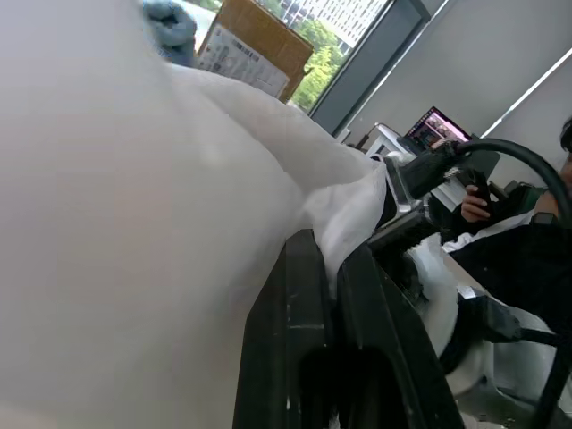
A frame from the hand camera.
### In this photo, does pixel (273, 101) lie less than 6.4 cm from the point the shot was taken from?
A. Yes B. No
B.

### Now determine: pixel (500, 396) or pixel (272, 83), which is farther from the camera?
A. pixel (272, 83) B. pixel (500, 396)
A.

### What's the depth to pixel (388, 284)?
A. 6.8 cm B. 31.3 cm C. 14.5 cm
A.

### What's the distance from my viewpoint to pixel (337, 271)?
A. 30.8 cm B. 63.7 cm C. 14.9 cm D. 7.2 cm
D.

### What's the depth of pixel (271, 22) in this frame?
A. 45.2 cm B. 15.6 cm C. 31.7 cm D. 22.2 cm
A.

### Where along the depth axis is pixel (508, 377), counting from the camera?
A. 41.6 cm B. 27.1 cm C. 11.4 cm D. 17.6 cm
D.

